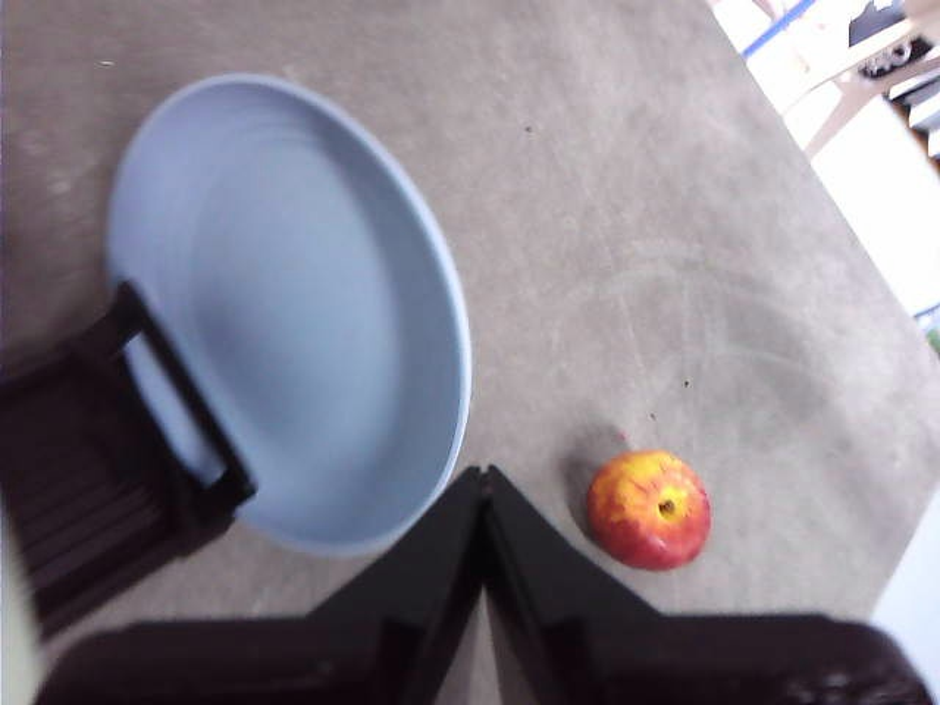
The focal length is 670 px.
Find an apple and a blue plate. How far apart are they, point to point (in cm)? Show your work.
Apple: at (648, 500), depth ≈ 40.3 cm
Blue plate: at (285, 253), depth ≈ 29.9 cm
Gap in the image plane ≈ 23.1 cm
Depth gap = 40.3 - 29.9 = 10.4 cm
Straight-line distance = √(gap in the image plane² + depth gap²) = √(23.1² + 10.4²) = 25.3 cm
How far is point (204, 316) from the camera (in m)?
0.333
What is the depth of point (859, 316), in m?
0.693
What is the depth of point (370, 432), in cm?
30.1
